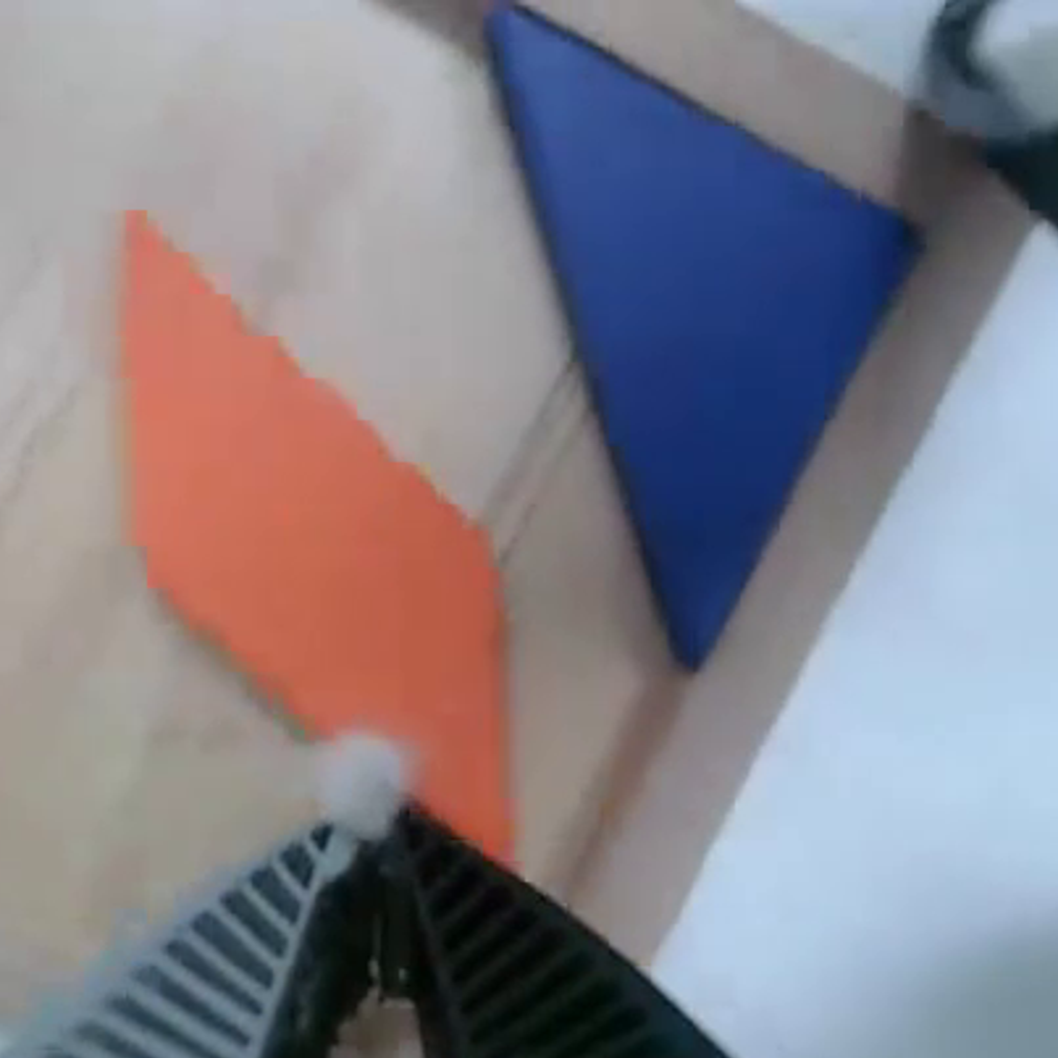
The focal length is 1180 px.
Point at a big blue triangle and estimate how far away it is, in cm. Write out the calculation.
Pixel: (707, 316)
Endpoints: (575, 345), (918, 239)
Size in the image = sqrt((918 - 575)^2 + (345 - 239)^2) = 359 px
Physical size: about 3.5 cm
Depth = focal length * physical size / size in the image = 1180 * 3.5 / 359 = 11.5 cm
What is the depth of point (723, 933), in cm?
12.9
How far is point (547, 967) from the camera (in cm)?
9.8
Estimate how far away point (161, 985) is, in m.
0.096
